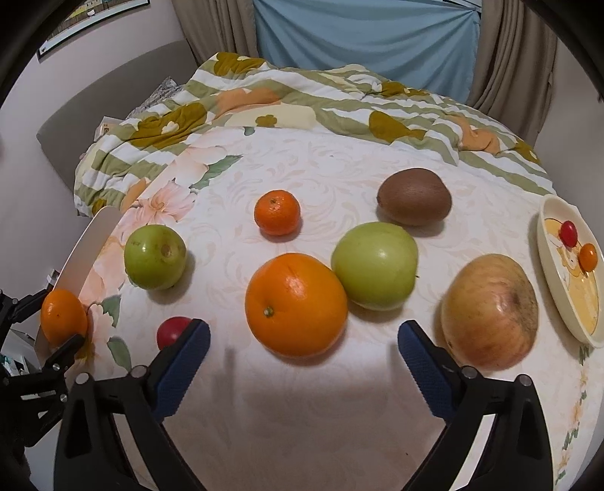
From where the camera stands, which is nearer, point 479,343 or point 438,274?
point 479,343

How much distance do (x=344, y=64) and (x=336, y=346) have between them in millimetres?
1509

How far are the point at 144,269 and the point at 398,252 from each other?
0.16 metres

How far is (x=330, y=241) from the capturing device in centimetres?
17.7

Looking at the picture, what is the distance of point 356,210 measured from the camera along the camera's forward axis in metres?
0.19

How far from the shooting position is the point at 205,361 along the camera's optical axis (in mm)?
137

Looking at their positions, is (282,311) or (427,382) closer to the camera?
(427,382)

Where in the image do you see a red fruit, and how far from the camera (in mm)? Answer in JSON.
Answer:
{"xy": [172, 330], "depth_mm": 125}

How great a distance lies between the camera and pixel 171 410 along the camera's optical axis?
60 mm

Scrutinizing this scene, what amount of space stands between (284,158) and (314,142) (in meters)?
0.05

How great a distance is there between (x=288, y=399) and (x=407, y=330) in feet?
0.27

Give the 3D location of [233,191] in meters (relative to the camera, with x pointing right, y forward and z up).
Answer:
(-0.068, 0.217, 0.066)

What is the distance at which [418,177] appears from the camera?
0.16m

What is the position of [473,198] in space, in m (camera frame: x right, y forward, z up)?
(0.183, 0.192, 0.064)

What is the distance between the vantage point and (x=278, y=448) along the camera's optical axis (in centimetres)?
10.5

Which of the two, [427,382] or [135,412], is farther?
[427,382]

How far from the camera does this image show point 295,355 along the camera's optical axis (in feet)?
0.37

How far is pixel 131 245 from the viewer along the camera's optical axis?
0.445 feet

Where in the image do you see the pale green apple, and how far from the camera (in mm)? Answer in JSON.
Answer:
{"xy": [373, 264], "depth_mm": 114}
